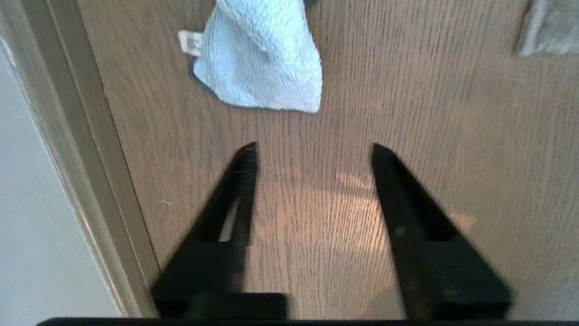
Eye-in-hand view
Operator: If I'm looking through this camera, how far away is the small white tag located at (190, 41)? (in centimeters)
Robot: roughly 27.7 cm
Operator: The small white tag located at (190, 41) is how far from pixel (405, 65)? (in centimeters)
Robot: roughly 20.3 cm
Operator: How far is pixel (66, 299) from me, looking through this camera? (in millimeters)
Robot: roughly 294 mm
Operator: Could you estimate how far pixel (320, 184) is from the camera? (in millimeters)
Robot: roughly 348 mm
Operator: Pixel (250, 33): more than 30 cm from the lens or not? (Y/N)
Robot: N
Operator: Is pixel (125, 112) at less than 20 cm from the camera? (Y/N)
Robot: N
